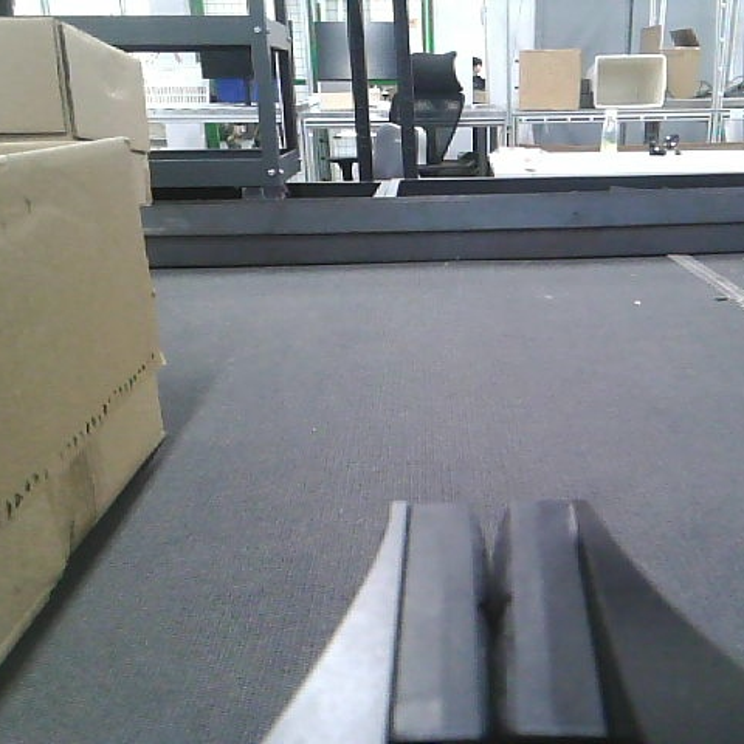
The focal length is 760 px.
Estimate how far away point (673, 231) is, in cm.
98.2
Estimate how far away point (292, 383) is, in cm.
60.5
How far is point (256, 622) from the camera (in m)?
0.346
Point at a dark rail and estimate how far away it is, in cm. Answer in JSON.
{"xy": [544, 225], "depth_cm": 96.4}
